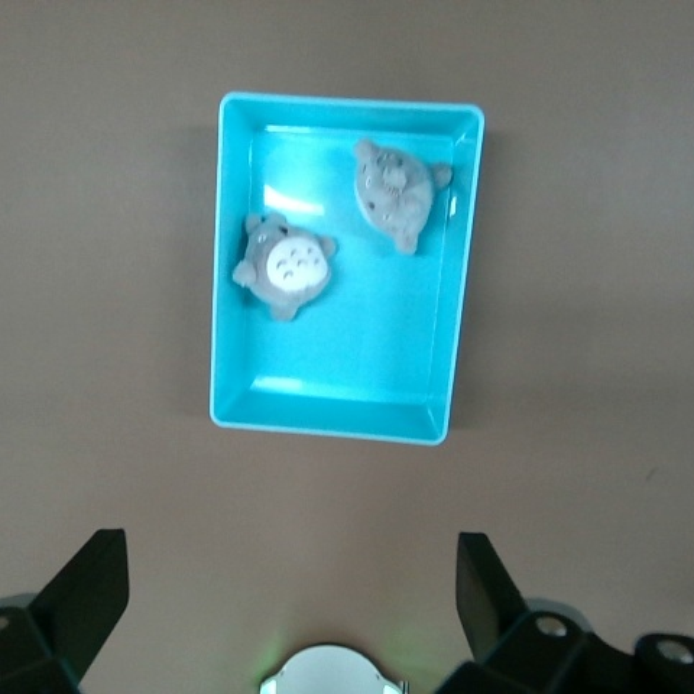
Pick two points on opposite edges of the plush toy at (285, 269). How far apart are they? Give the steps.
Physical size ~ 8.8 cm
Edges: (246, 251), (323, 288)
Size in pixels = sqrt((323 - 246)**2 + (288 - 251)**2) = 85 px
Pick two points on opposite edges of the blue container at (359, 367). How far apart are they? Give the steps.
Physical size ~ 32.3 cm
Edges: (335, 434), (352, 99)
Size in pixels = sqrt((352 - 335)**2 + (434 - 99)**2) = 335 px
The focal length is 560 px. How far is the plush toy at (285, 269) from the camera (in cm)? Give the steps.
Distance = focal length * physical size / size in pixels = 560 * 8.8 / 85 = 58.0 cm
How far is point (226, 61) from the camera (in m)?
0.597
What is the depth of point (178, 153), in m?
0.619
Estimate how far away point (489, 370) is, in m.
0.647
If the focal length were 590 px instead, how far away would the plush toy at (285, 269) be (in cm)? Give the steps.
Distance = focal length * physical size / size in pixels = 590 * 8.8 / 85 = 61.1 cm
